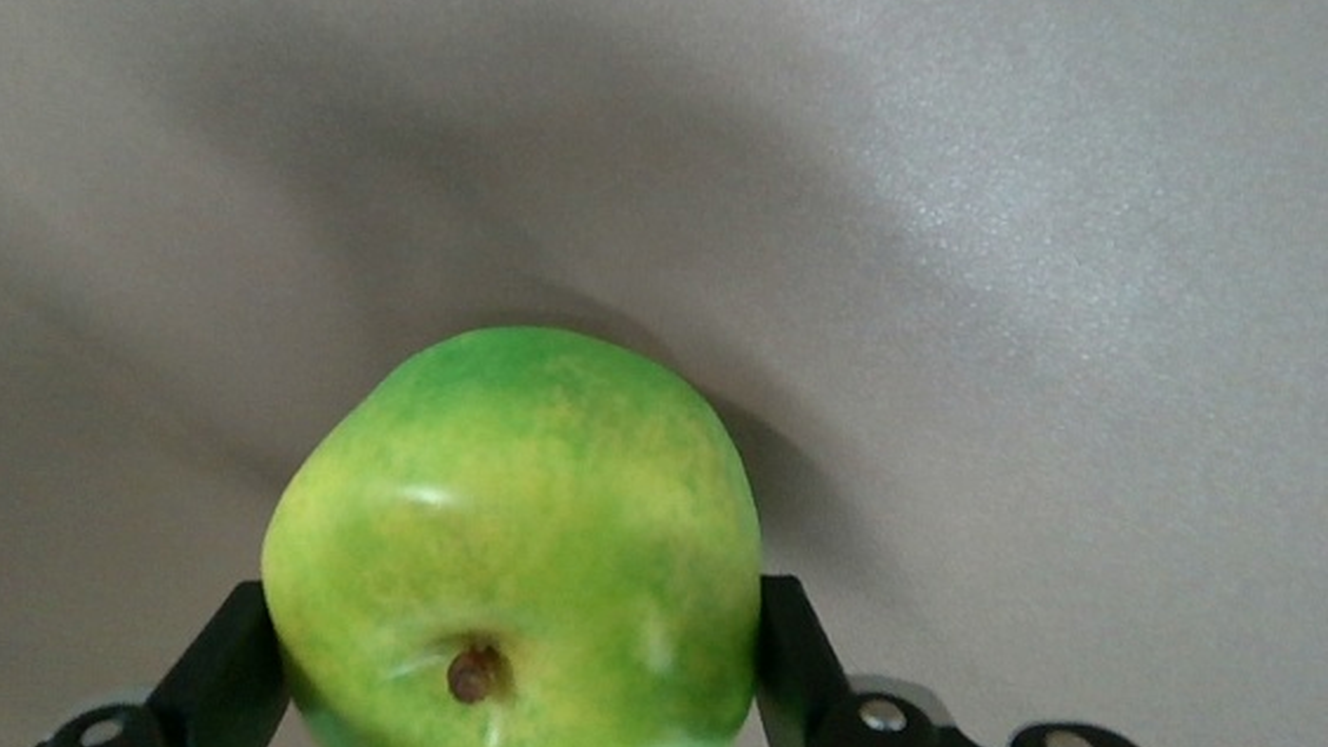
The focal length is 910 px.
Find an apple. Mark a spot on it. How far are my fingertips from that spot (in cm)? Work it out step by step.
Where the fingertips would meet: pixel (520, 604), depth ≈ 16.4 cm
Apple: pixel (514, 552), depth ≈ 11.6 cm
Ahead = object depth - fingertip depth = 11.6 - 16.4 = -4.8 cm
Right of the fingertips ≈ 0.2 cm
Down from the fingertips ≈ -2.4 cm
Distance = sqrt(ahead^2 + right^2 + down^2) = sqrt((-4.8)^2 + 0.2^2 + (-2.4)^2) = 5.4 cm
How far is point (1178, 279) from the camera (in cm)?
15.9
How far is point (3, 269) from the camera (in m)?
0.199
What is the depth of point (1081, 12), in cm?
15.5
